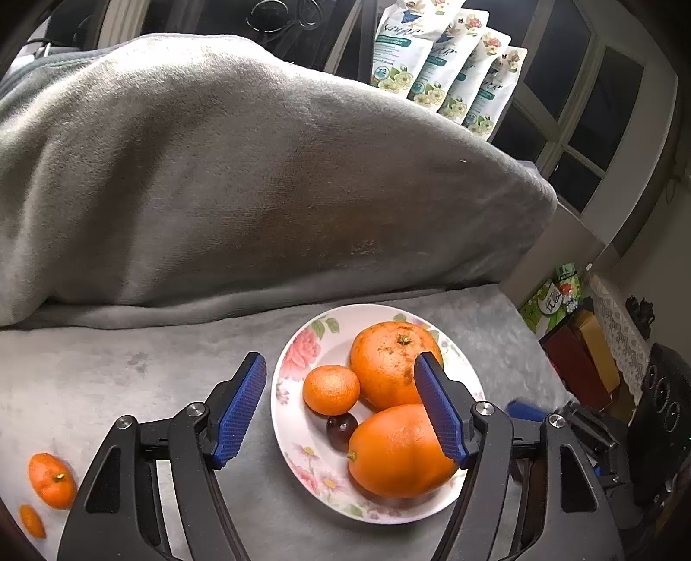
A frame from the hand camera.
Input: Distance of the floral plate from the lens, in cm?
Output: 20.8 centimeters
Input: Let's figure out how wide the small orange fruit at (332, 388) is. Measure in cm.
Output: 3.7 centimeters
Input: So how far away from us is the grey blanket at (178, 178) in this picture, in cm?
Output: 12.8 centimeters
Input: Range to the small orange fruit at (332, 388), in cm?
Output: 15.9 centimeters
